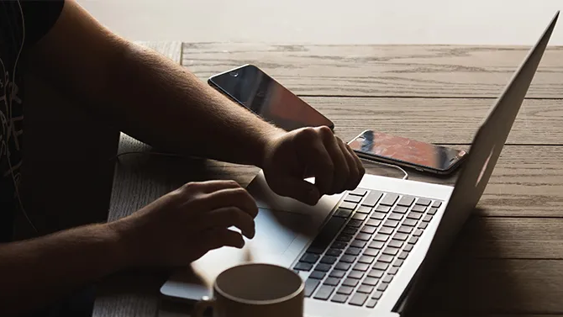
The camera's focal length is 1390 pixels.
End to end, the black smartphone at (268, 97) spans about 0.16 meters.
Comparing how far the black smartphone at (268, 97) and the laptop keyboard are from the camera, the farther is the black smartphone.
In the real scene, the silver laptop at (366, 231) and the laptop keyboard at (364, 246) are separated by 0.03 meters, point to point.
